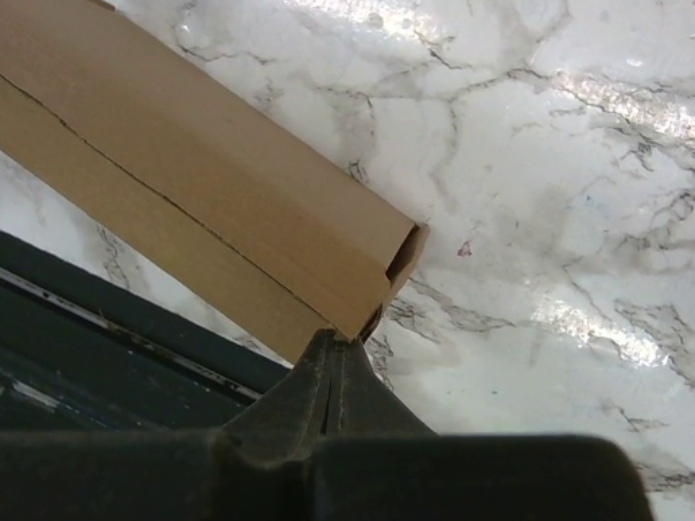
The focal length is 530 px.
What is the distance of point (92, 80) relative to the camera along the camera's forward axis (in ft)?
0.575

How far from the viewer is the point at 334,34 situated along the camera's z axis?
0.864 ft

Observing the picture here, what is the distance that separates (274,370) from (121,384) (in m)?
0.109

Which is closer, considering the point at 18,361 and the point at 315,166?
the point at 315,166

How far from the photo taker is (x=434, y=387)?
29.7 cm

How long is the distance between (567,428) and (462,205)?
0.136m

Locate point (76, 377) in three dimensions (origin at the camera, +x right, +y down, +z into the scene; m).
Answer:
(-0.182, 0.079, 0.355)

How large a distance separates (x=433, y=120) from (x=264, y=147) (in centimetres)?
8.7

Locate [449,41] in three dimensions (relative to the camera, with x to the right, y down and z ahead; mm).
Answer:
(48, -104, 252)

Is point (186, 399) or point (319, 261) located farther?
point (186, 399)

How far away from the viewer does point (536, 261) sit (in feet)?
0.875

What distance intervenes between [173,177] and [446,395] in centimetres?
20.0

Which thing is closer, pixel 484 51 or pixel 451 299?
pixel 484 51

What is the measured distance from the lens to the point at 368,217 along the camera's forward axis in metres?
0.228

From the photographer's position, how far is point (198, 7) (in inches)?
10.87

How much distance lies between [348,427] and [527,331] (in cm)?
21.9

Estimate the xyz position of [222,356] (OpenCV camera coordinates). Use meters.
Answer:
(-0.077, 0.059, 0.326)

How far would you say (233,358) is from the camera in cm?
32.5

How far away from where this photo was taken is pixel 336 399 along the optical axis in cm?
9.3

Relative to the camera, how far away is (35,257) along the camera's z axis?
0.341 meters

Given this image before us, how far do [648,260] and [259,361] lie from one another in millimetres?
221

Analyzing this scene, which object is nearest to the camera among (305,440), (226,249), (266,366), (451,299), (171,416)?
(305,440)

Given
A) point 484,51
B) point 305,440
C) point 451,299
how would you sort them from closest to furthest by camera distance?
point 305,440, point 484,51, point 451,299
